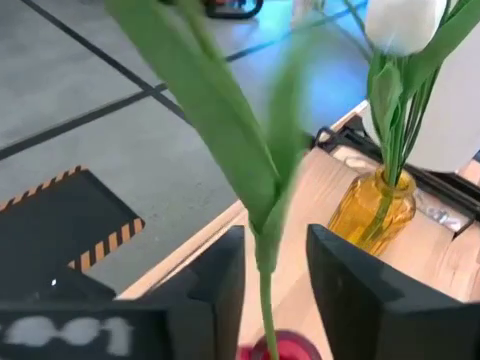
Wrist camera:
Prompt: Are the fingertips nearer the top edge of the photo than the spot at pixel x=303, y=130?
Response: no

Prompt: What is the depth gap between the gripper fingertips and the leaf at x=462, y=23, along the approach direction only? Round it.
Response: around 9cm

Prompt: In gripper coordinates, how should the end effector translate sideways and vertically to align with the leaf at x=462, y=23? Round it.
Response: 10cm to the right / 8cm up

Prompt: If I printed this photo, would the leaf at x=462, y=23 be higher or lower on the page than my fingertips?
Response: higher

